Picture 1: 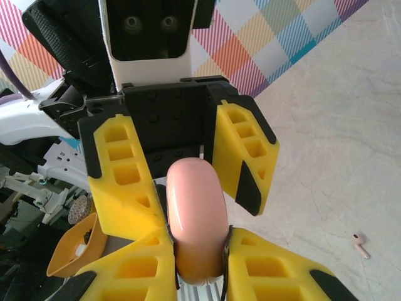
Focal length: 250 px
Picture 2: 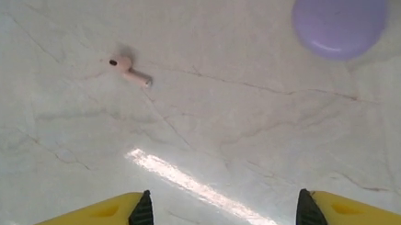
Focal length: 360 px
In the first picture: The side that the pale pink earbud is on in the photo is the right.
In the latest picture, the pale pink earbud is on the left.
